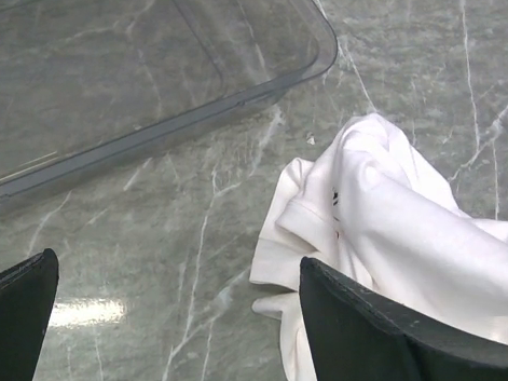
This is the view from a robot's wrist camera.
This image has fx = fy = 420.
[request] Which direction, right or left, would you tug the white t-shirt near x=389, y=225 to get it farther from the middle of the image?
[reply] Right.
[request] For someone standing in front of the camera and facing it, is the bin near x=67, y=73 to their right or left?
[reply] Right.
